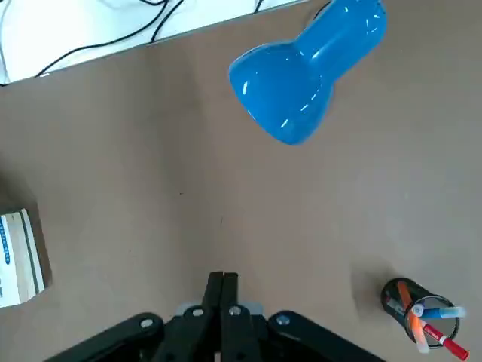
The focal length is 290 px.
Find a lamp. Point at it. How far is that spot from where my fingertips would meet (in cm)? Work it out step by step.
Where the fingertips would meet: at (226, 284), depth ~ 15.6 cm
Lamp: at (309, 72), depth ~ 25.7 cm
Ahead = object depth - fingertip depth = 25.7 - 15.6 = 10.1 cm
Right of the fingertips ~ 6.8 cm
Down from the fingertips ~ -15.2 cm
Total distance = sqrt(ahead**2 + right**2 + down**2) = sqrt(10.1**2 + 6.8**2 + (-15.2)**2) = 19.5 cm
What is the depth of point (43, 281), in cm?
58.6
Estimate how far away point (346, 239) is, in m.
0.570
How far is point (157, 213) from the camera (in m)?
0.577
